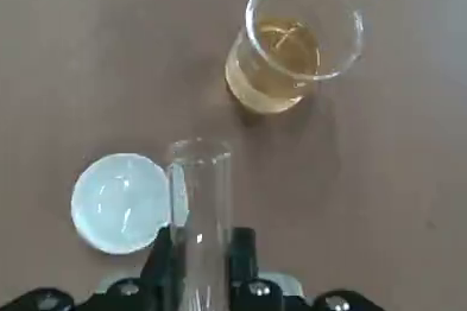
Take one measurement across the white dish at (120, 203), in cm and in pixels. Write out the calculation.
Actual span ≈ 6.7 cm
Edges: (120, 153), (120, 254)
Apparent span = 254 − 153 = 101 px
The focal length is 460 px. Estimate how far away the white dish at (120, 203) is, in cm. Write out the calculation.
Distance from the camera = focal length × actual span ÷ apparent span = 460 × 6.7 ÷ 101 = 30.5 cm
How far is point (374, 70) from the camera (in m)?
0.409
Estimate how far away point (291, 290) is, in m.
0.325
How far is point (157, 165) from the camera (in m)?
0.345
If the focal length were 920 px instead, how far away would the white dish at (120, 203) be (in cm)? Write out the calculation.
Distance from the camera = focal length × actual span ÷ apparent span = 920 × 6.7 ÷ 101 = 61.0 cm
